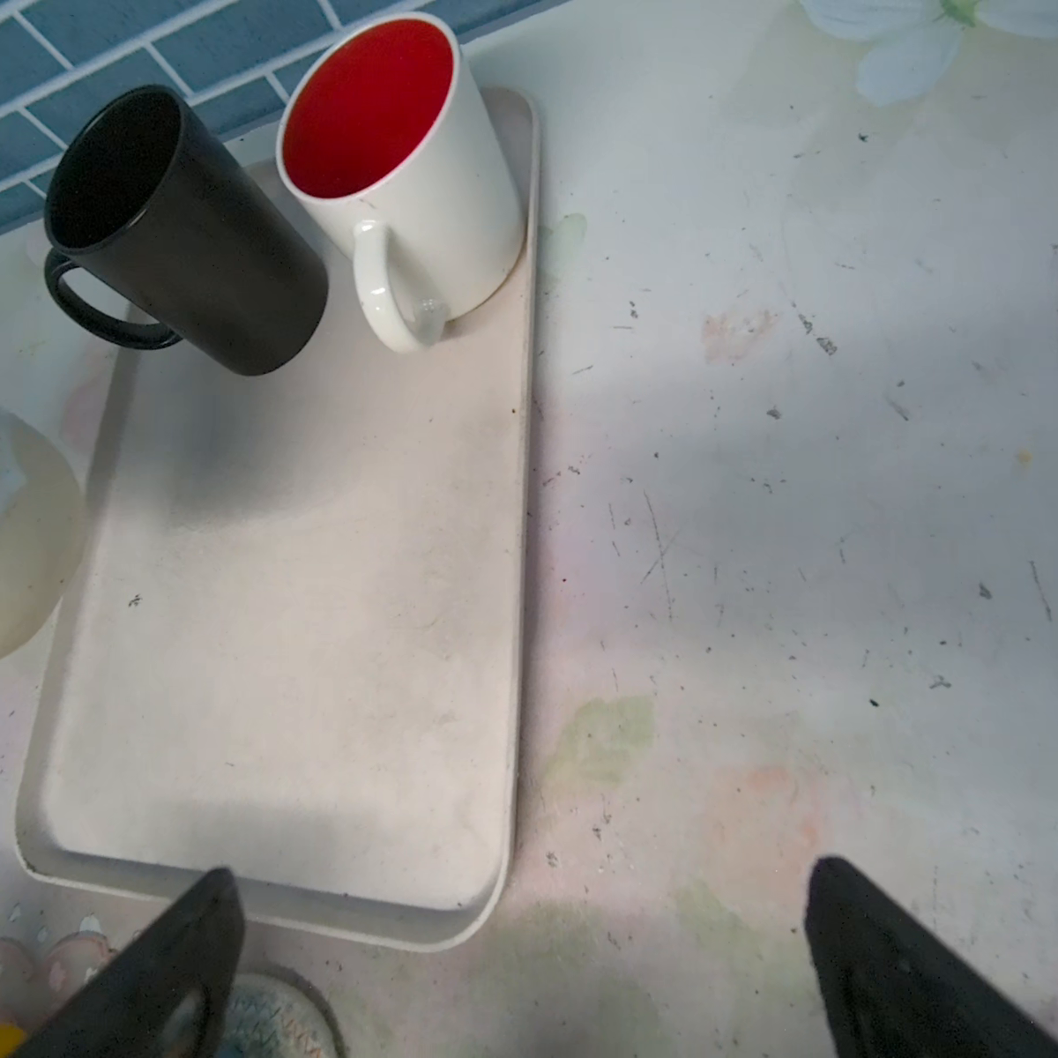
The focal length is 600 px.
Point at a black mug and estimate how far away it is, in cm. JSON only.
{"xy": [159, 214], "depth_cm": 24.3}
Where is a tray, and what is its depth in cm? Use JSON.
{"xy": [276, 725], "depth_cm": 27.3}
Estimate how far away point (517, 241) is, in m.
0.283
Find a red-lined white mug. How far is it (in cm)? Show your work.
Position in the image: (411, 233)
Edge pixels: (324, 230), (492, 128)
Apparent span = √((492 - 324)² + (230 - 128)²) = 197 px
Physical span ≈ 7.9 cm
Distance from the camera = focal length × physical span / apparent span = 600 × 7.9 / 197 = 24.1 cm
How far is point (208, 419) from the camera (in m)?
0.338
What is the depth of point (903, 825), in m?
0.188
